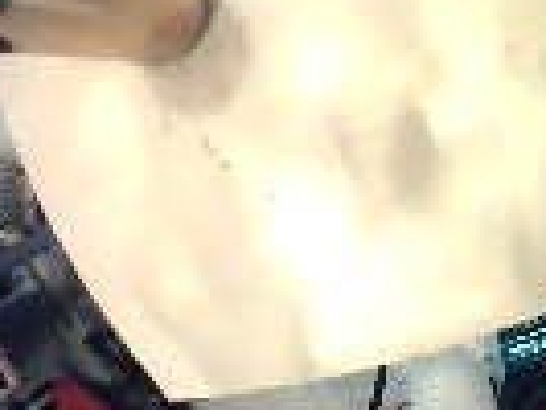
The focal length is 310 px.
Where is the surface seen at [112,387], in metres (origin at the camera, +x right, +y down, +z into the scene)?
(-0.810, 0.885, 1.262)

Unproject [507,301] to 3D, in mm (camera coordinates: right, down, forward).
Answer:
(229, 91, 242)

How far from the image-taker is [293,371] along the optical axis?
0.34 metres

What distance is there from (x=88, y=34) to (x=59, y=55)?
0.03m

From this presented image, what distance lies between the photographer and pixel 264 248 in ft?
0.99

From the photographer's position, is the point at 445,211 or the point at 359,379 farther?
the point at 359,379

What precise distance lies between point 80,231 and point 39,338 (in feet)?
6.80

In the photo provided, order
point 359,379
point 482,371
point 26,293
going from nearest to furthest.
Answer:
point 482,371, point 359,379, point 26,293

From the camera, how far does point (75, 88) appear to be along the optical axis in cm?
31.9

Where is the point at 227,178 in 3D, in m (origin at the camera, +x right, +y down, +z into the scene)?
(-0.043, -0.026, 0.294)

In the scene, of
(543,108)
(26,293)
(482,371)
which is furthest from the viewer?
(26,293)

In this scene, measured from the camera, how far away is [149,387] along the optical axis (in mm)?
1441

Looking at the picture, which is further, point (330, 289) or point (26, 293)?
point (26, 293)

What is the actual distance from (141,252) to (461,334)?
1.225ft

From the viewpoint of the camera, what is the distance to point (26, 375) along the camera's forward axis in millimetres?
1404

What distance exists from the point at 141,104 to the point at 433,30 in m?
0.28

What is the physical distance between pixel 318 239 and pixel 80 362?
2.27 m

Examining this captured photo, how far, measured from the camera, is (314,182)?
0.27 meters

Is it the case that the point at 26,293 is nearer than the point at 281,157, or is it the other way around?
the point at 281,157

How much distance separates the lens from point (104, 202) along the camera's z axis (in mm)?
350

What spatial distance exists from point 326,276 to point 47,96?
0.41 m

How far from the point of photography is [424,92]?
0.730 feet

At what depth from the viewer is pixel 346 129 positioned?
0.25m
